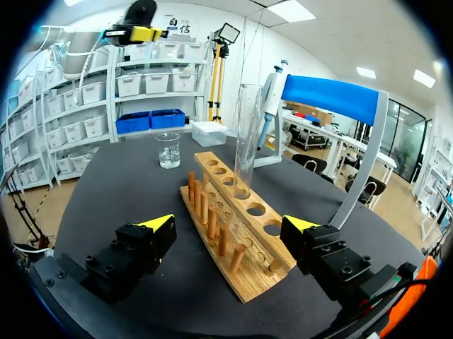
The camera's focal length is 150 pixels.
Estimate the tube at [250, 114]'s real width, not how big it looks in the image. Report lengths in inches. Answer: around 0.8 in
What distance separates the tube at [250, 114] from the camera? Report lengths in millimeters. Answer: around 134 mm
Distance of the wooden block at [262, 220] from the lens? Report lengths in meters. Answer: around 0.142 m
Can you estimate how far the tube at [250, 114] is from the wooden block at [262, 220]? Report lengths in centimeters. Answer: around 10.5 cm
